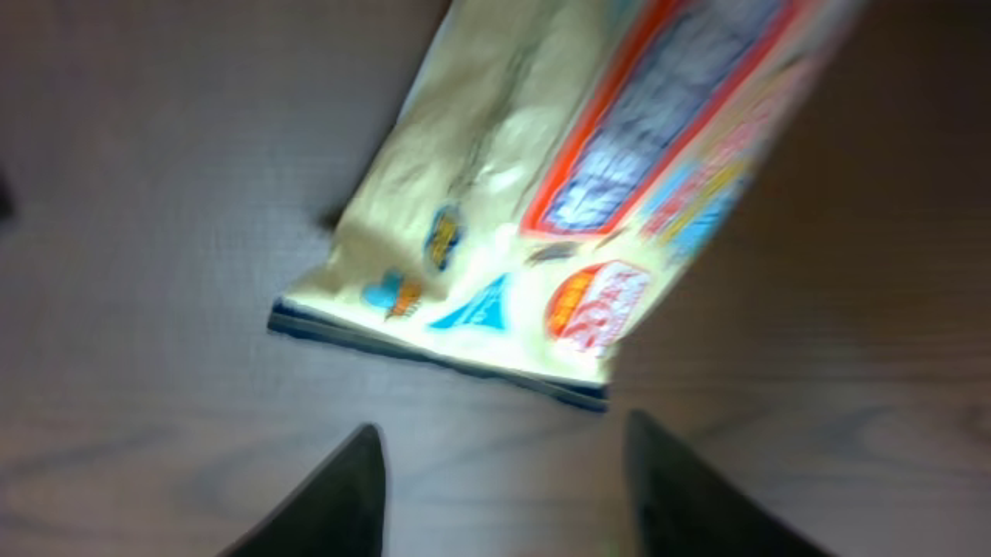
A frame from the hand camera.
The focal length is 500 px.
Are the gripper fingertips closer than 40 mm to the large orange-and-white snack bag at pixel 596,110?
No
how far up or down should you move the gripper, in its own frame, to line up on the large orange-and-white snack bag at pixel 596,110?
57 mm up
